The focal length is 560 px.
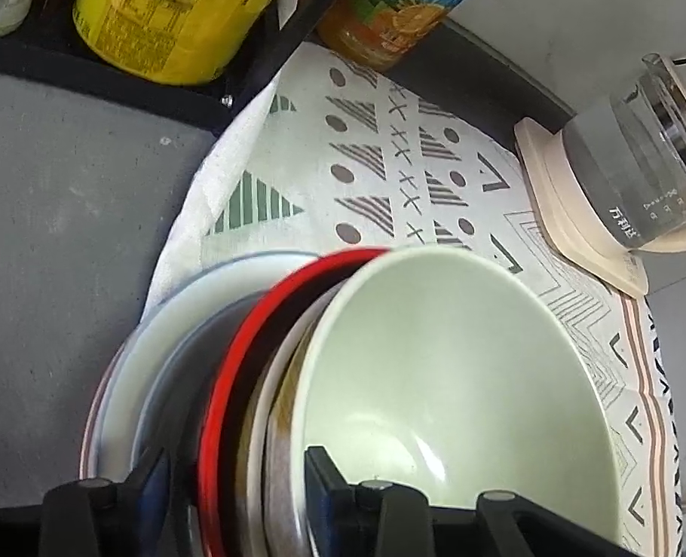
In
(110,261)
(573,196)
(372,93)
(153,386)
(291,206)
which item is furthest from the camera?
(573,196)

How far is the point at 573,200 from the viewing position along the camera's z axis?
0.496m

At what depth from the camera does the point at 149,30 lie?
0.237 metres

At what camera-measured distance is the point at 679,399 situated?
1035mm

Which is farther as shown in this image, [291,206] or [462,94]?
[462,94]

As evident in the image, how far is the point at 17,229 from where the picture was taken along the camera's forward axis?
0.714 feet

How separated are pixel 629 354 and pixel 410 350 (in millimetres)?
450

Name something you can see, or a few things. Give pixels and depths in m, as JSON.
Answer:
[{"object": "big yellow-labelled bottle", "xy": [169, 4], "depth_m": 0.226}, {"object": "pale blue plate", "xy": [169, 320], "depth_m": 0.196}, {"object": "pale green bowl", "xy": [457, 396], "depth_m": 0.213}, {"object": "black rack", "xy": [7, 59], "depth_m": 0.233}, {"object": "red-rimmed bowl", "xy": [238, 365], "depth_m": 0.136}]

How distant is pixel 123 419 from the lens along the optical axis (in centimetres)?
16.9

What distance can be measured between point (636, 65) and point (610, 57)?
0.131ft

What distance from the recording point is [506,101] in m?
0.547

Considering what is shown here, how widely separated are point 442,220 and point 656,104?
23.9 centimetres

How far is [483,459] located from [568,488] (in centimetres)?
3.7

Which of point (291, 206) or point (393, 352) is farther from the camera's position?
point (291, 206)

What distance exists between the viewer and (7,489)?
17.4 centimetres

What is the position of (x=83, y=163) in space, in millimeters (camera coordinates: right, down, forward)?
(-125, -59, 251)

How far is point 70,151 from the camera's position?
0.250 metres

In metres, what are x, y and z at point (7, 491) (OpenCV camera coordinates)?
(-0.125, 0.080, 0.173)
